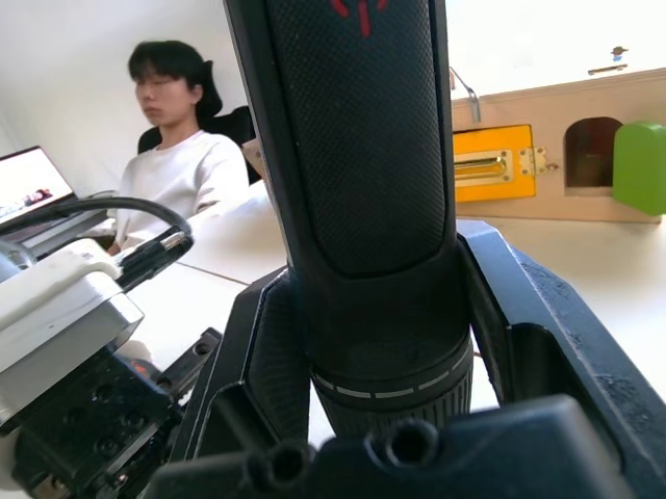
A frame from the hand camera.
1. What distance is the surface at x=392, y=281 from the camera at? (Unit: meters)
0.07
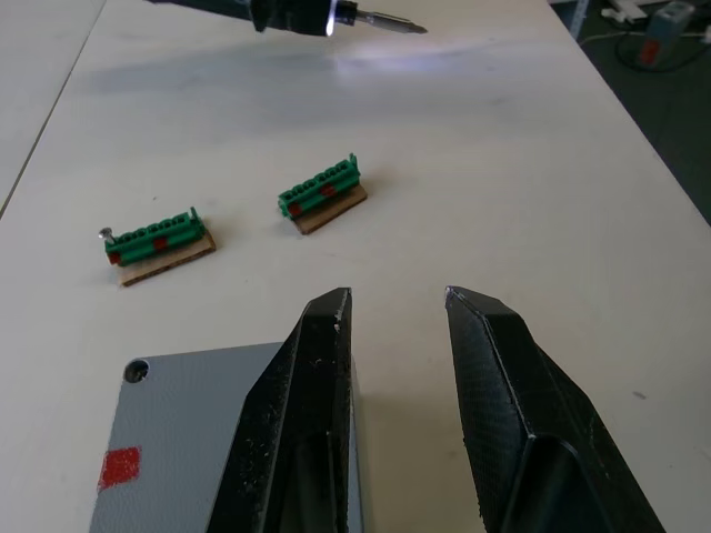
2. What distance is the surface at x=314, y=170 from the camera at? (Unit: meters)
0.26
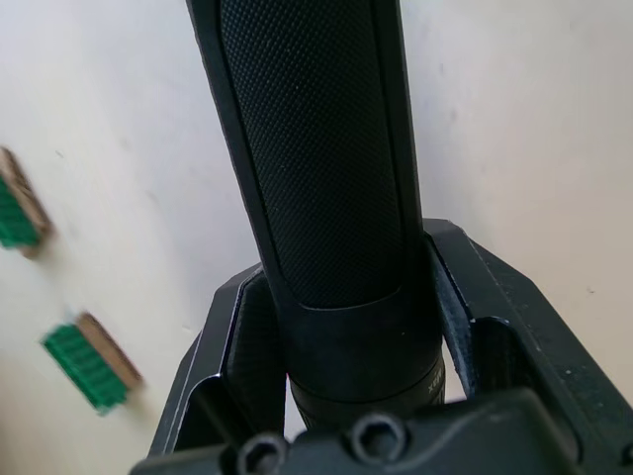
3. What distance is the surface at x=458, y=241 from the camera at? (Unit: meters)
0.07
